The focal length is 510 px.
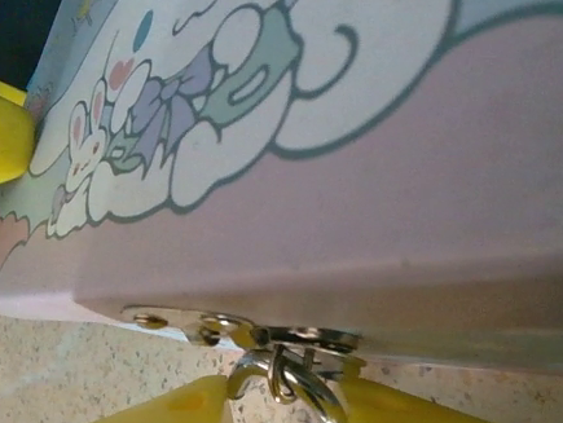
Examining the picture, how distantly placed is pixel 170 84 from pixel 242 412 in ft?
0.350

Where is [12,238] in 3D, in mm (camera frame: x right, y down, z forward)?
(-53, 5, 98)

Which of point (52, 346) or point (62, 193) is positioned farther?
point (52, 346)

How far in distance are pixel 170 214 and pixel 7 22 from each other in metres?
0.666

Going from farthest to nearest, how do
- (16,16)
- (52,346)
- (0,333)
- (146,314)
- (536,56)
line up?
(16,16)
(0,333)
(52,346)
(146,314)
(536,56)

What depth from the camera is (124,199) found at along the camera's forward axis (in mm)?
64

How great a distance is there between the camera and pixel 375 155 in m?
0.035

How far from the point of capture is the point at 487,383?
0.321 ft

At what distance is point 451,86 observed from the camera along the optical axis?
0.103ft

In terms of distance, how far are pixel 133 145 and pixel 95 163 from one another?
0.013 m

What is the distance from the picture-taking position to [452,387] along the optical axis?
103 millimetres

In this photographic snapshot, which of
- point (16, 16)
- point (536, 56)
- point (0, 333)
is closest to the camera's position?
point (536, 56)

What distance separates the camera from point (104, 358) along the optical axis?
213mm

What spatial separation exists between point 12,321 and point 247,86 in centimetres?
32.9

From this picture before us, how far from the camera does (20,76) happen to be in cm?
62.5

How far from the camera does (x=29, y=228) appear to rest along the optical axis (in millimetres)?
92

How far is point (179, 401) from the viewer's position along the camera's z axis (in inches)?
3.17

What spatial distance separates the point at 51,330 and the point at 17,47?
0.477 m

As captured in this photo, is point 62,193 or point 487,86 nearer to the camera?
point 487,86

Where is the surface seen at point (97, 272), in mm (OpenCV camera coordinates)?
(-23, 8, 63)

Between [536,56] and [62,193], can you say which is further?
[62,193]

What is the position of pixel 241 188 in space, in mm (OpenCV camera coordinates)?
(-4, -2, 46)
